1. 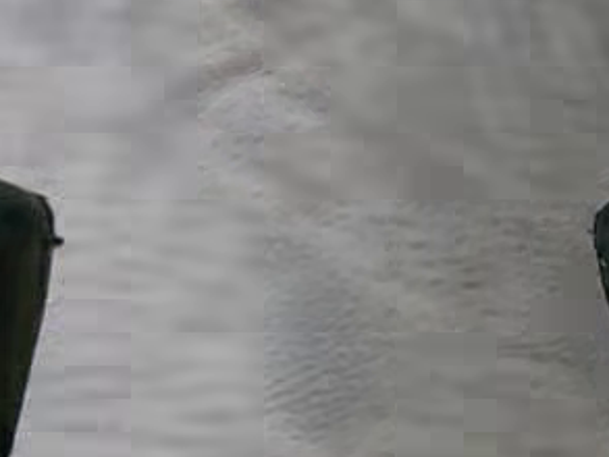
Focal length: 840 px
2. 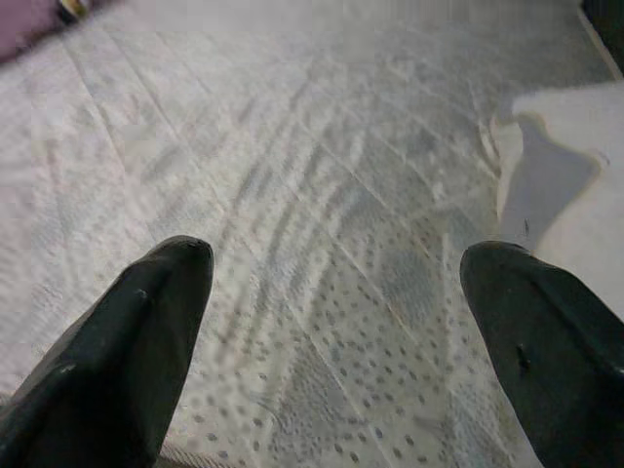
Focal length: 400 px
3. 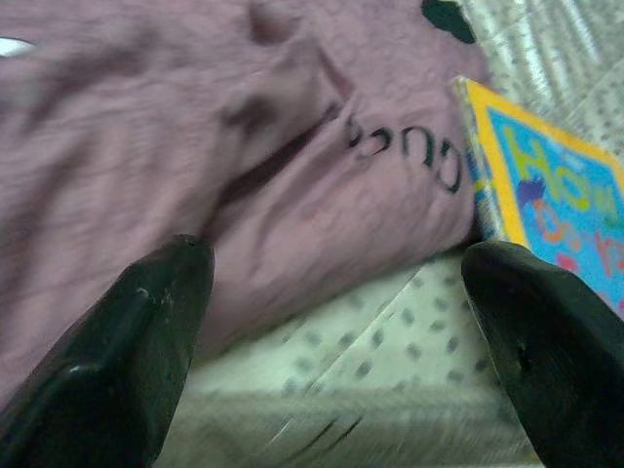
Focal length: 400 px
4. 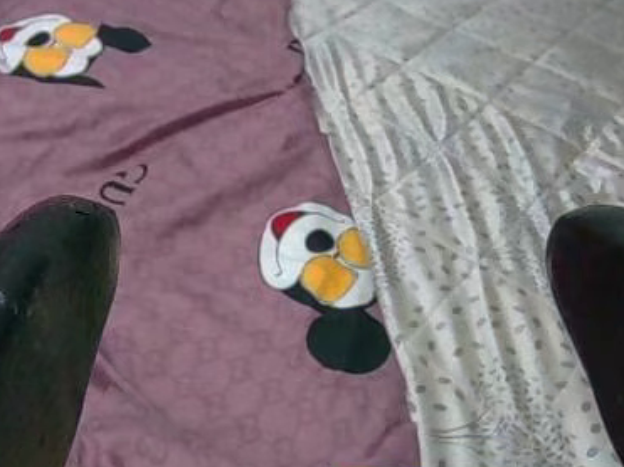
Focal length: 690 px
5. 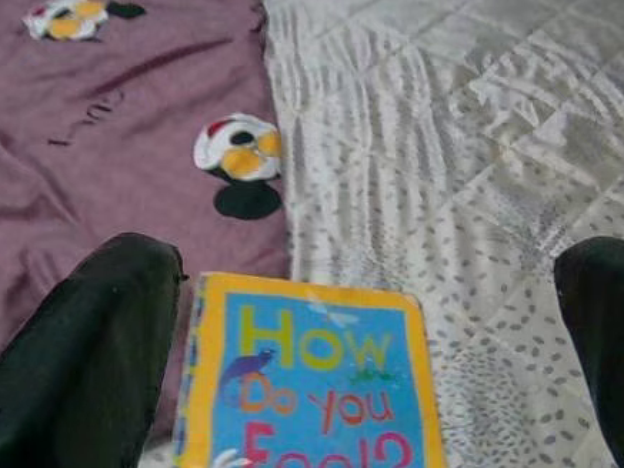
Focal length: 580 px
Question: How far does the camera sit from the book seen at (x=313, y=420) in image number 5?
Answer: 14.4 inches

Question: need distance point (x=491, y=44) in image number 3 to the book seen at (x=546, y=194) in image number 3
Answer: 6.6 inches

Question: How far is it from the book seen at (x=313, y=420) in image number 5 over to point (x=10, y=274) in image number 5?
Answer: 8.7 inches

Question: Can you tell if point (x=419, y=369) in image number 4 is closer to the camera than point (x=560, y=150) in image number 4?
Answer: yes

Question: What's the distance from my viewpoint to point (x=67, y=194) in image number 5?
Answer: 19.6 inches

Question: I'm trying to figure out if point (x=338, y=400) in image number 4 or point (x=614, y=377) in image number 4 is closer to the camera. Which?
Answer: point (x=614, y=377) in image number 4

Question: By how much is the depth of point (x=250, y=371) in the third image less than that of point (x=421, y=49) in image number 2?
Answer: 29.3 inches

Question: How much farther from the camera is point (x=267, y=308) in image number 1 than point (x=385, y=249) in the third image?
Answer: 10.9 inches

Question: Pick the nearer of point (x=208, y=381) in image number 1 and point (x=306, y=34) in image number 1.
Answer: point (x=208, y=381) in image number 1

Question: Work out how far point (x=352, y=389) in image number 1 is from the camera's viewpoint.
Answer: 15.9 inches

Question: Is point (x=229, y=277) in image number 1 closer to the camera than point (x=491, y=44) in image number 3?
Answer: no

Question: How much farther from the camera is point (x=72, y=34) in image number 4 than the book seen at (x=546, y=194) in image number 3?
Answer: 15.3 inches

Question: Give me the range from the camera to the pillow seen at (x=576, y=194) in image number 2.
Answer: 15.3 inches

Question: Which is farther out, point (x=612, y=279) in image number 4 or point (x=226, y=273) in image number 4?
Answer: point (x=226, y=273) in image number 4

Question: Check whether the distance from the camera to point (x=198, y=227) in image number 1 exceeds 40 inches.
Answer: no

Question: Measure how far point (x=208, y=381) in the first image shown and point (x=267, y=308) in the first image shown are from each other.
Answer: 1.9 inches

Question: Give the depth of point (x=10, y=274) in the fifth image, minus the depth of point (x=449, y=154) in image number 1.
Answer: -3.9 inches

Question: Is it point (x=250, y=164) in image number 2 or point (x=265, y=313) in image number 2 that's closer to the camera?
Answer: point (x=265, y=313) in image number 2

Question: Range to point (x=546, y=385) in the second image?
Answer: 2.7 inches

